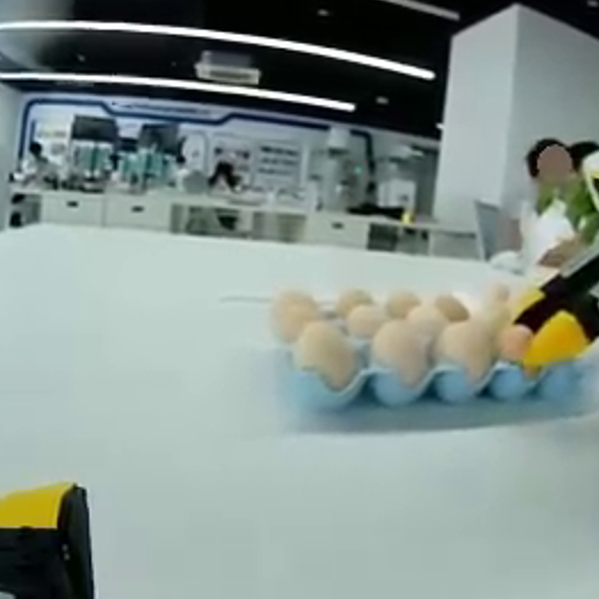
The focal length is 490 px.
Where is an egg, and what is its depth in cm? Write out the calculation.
Location: (323, 353)
Endpoints: (299, 335), (355, 371)
Size in pixels = √((355 - 299)² + (371 - 335)²) = 67 px
True size ≈ 4.0 cm
Depth = focal length × true size / size in pixels = 490 × 4.0 / 67 = 29.3 cm
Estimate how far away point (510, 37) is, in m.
3.322
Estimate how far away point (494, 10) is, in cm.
357.1
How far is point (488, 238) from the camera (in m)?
2.329
